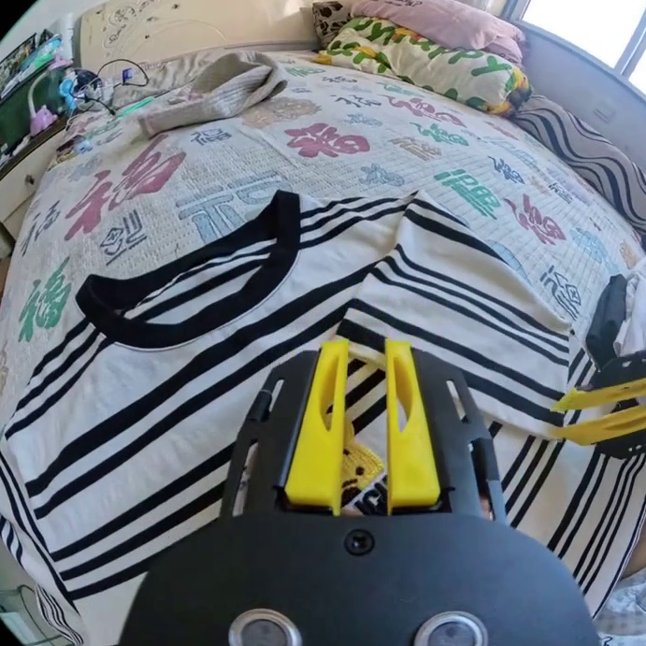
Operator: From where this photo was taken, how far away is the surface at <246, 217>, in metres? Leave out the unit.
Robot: 0.252
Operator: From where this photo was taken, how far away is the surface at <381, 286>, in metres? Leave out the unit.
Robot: 0.214
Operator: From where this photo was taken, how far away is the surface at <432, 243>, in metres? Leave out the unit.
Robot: 0.246
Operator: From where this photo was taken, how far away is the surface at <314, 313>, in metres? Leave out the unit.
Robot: 0.199
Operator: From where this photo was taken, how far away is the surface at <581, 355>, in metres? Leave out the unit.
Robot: 0.192
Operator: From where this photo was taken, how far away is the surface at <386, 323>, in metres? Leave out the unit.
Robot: 0.195
